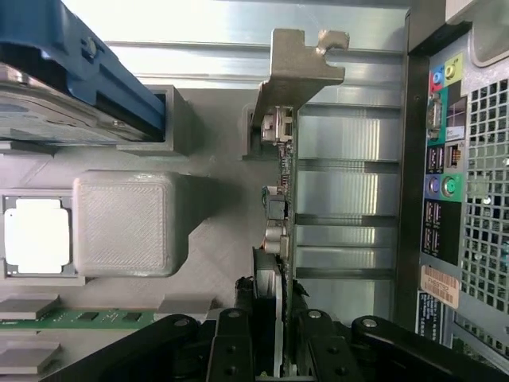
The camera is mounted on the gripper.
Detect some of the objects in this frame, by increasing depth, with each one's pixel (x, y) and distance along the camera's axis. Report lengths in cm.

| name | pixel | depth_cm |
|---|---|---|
| blue hard drive caddy | [44, 41] | 7.2 |
| motherboard I/O panel | [445, 122] | 19.0 |
| green RAM module | [58, 318] | 20.5 |

